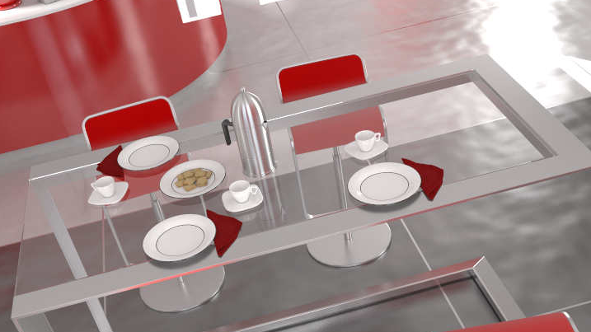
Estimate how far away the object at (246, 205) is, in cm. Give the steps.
Endpoints: (223, 204), (262, 193)
True size ≈ 12.2 cm
Size in the image = √((262 − 223)² + (204 − 193)²) = 41 px
Focal length ≈ 730 px
Distance = focal length × true size ÷ size in the image = 730 × 12.2 ÷ 41 = 217.2 cm
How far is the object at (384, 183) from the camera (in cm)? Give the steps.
Endpoints: (347, 186), (421, 181)
True size ≈ 21.6 cm
Size in the image = √((421 − 347)² + (186 − 181)²) = 74 px
Distance = focal length × true size ÷ size in the image = 730 × 21.6 ÷ 74 = 213.1 cm
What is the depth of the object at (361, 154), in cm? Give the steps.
Endpoints: (344, 150), (388, 147)
True size ≈ 13.9 cm
Size in the image = √((388 − 344)² + (150 − 147)²) = 44 px
Distance = focal length × true size ÷ size in the image = 730 × 13.9 ÷ 44 = 230.6 cm
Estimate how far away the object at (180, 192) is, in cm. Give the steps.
Endpoints: (159, 187), (224, 169)
True size ≈ 21.5 cm
Size in the image = √((224 − 159)² + (187 − 169)²) = 67 px
Distance = focal length × true size ÷ size in the image = 730 × 21.5 ÷ 67 = 234.3 cm
